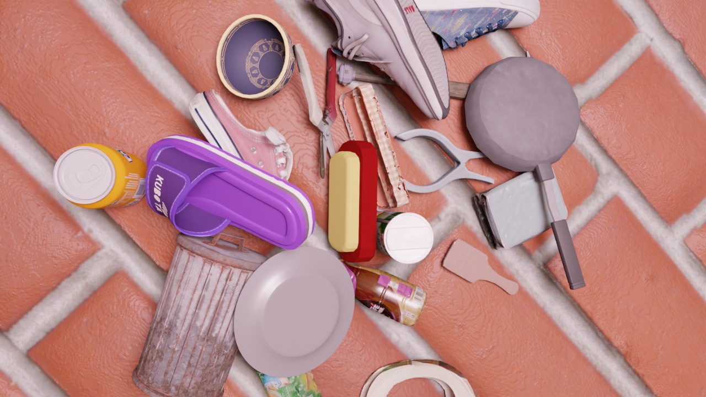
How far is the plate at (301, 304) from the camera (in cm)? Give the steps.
Edges: (295, 248), (295, 376)
Physical size across the line of sight ≈ 16.9 cm
Size in pixels = 376 - 248 = 128 px
Focal length ≈ 510 px
Distance from the camera = focal length × physical size / size in pixels = 510 × 16.9 / 128 = 67.3 cm
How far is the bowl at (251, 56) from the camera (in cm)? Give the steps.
Edges: (255, 14), (255, 99)
Physical size across the line of sight ≈ 12.0 cm
Size in pixels = 99 - 14 = 85 px
Distance from the camera = focal length × physical size / size in pixels = 510 × 12.0 / 85 = 72.0 cm
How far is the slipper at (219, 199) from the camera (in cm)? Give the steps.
Edges: (147, 152), (311, 233)
Physical size across the line of sight ≈ 22.7 cm
Size in pixels = √((311 - 147)² + (233 - 152)²) = 183 px
Distance from the camera = focal length × physical size / size in pixels = 510 × 22.7 / 183 = 63.3 cm
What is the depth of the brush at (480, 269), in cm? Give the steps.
Edges: (447, 250), (517, 292)
Physical size across the line of sight ≈ 12.8 cm
Size in pixels = √((517 - 447)² + (292 - 250)²) = 82 px
Distance from the camera = focal length × physical size / size in pixels = 510 × 12.8 / 82 = 79.6 cm
